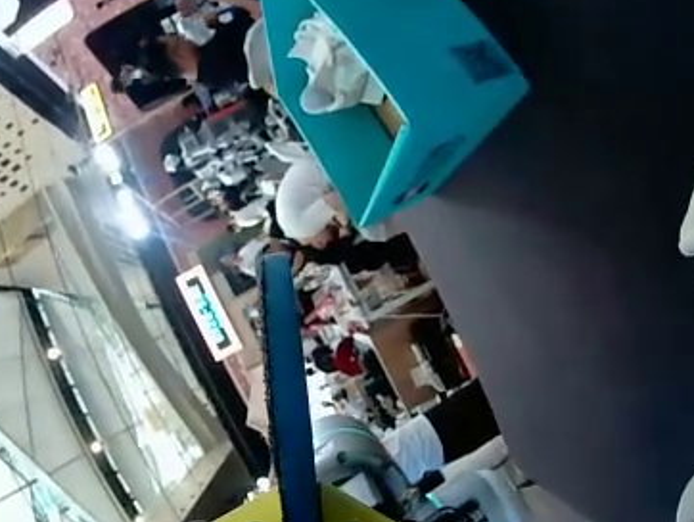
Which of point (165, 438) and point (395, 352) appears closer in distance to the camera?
point (395, 352)

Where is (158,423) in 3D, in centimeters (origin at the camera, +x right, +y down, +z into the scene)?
(-328.7, 274.4, 605.5)

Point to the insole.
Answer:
(282,442)

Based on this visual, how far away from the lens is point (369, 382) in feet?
9.588

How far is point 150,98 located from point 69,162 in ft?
5.745

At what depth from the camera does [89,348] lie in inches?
218.24

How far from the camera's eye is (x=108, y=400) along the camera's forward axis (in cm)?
543.6

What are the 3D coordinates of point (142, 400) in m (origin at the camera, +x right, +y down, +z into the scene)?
(-3.494, 2.290, 5.968)

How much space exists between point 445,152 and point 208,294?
719.5 centimetres

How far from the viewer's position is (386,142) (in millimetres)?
690

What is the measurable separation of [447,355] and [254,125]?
11.496 ft

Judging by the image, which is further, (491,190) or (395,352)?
(395,352)

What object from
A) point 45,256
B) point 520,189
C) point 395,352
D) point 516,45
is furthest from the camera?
point 45,256

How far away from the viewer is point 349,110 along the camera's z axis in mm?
692

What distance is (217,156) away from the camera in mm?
4556

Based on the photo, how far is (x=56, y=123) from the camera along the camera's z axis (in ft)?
16.108

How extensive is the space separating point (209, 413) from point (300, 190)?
630.7cm

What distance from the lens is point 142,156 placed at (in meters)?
5.959
